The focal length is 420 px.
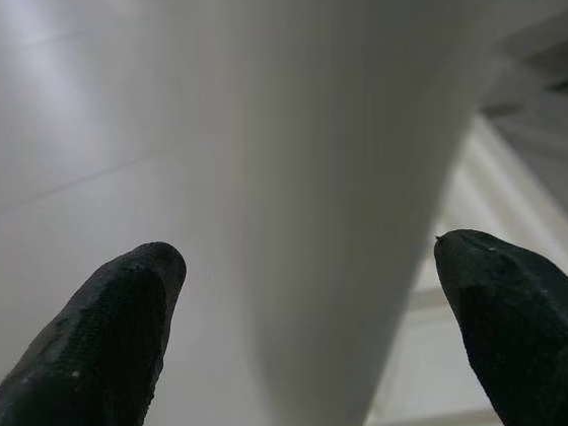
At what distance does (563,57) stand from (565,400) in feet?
3.116

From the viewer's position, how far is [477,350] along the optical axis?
0.081 m

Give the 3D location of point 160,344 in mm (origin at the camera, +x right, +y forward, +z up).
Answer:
(-26, 88, -28)

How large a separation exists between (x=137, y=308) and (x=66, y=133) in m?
0.799

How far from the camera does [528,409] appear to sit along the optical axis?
0.067m

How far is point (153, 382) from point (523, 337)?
0.229 ft

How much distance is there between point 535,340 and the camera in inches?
2.59

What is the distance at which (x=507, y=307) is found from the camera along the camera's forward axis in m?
0.073

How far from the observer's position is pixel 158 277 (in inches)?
3.45

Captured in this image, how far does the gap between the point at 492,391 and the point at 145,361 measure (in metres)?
0.066

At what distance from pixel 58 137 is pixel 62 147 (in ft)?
0.084

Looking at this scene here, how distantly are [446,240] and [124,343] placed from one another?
0.074 meters

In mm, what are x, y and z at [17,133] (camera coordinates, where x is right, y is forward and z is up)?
(-498, 772, 149)

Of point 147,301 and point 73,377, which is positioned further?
point 147,301

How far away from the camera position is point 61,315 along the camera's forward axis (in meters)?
0.069

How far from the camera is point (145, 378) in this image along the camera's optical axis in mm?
79

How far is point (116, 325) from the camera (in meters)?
0.069

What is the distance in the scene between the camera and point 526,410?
0.221ft

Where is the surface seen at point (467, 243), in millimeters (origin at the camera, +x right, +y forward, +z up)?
(40, 90, -7)
